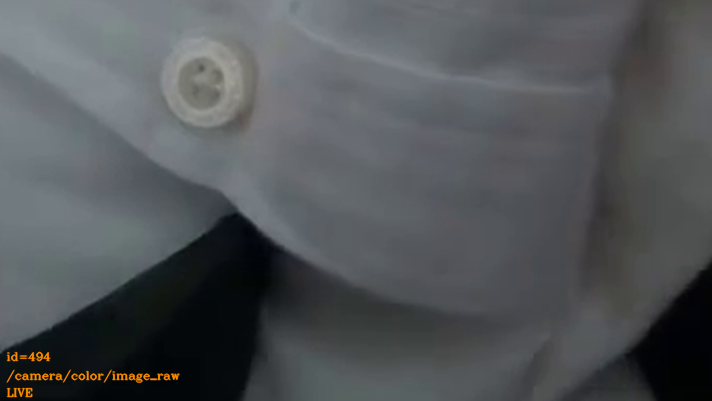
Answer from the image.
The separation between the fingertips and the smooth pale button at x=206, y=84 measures 0.045 meters.
